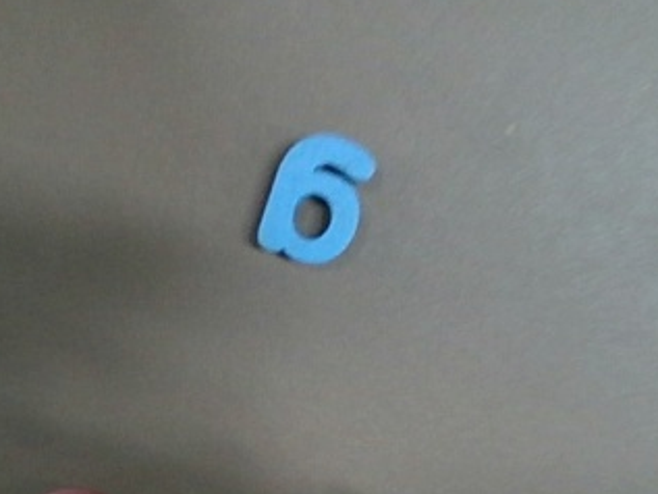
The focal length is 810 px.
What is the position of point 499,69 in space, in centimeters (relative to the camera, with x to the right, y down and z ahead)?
(4.4, -4.5, 21.3)

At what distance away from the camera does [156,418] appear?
0.216 metres

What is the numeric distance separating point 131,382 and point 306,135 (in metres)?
0.082

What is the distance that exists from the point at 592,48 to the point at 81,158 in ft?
0.447

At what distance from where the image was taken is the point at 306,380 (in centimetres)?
21.5

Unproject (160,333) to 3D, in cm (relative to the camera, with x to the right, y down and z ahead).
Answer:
(-4.6, 2.4, 21.6)

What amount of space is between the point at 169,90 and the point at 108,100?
1.6 cm

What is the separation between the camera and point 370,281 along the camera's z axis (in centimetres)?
21.5

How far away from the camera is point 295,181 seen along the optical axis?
206 mm

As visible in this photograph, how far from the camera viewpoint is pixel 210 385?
0.708 feet

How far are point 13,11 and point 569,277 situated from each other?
0.163m

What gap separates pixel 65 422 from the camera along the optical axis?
0.711 feet

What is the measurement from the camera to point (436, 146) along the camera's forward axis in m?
0.213

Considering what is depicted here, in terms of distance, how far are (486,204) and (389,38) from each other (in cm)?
5.0

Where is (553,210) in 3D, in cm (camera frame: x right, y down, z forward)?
(5.8, -0.9, 21.3)

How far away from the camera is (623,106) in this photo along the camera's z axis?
212 mm

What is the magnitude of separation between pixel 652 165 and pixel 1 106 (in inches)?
6.79

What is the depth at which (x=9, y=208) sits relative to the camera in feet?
0.709
